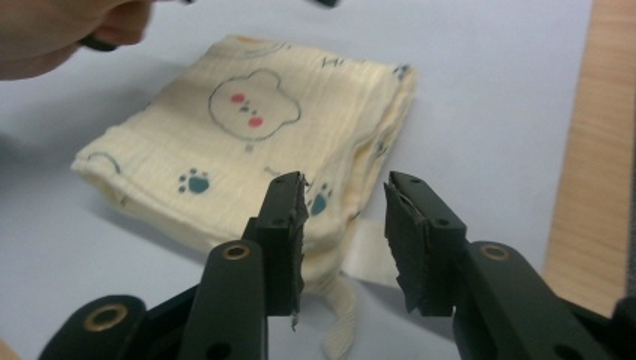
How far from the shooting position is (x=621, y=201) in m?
0.172

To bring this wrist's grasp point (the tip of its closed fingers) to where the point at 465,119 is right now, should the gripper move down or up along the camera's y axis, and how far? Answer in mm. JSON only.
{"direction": "up", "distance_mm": 43}

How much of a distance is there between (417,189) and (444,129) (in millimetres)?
119

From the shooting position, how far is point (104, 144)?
0.178m

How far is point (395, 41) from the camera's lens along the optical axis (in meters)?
0.248

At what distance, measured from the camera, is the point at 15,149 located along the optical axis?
22.1cm

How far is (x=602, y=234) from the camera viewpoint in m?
0.162

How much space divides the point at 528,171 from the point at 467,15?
0.502 feet

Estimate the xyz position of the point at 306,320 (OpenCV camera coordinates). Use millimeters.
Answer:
(-5, 61, 142)

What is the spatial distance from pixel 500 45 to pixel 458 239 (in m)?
0.221

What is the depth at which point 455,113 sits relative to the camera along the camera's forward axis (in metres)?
0.201

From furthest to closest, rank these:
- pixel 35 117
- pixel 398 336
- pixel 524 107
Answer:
pixel 35 117 → pixel 524 107 → pixel 398 336

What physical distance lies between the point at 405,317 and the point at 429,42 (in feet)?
0.649

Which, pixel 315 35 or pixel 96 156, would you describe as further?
pixel 315 35

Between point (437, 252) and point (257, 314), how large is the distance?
0.042 meters

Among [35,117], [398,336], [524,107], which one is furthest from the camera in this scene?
[35,117]

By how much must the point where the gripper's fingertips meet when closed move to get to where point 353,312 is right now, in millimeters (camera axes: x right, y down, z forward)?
(7, 51, 28)

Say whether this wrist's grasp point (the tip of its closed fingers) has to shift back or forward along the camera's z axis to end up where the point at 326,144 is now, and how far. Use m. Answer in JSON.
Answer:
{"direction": "forward", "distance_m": 0.064}

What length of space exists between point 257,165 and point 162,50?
0.172 m

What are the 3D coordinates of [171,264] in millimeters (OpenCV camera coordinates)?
(-73, 43, 163)

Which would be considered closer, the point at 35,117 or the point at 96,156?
the point at 96,156

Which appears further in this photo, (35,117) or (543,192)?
(35,117)

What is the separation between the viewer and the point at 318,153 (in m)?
0.174

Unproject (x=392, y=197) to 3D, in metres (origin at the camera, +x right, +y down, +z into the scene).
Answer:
(0.021, 0.005, 0.093)

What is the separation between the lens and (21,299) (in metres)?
0.161

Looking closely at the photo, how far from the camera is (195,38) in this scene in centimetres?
27.8

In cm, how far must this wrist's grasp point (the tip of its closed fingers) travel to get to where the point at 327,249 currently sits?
3.1
